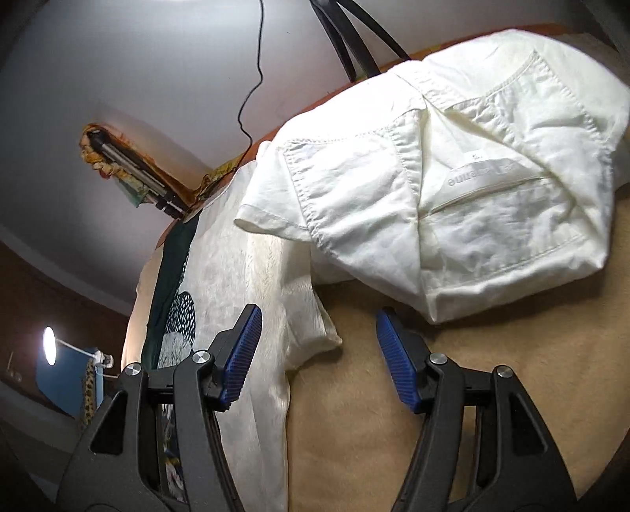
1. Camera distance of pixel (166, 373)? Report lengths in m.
~0.067 metres
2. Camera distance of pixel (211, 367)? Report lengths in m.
~0.070 metres
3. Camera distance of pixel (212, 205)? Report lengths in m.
~0.348 metres
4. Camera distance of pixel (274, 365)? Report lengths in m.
~0.128 metres
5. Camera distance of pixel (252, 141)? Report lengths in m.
~0.375 metres
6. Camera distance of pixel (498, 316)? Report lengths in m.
~0.083 metres
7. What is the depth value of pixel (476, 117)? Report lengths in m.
~0.083 metres
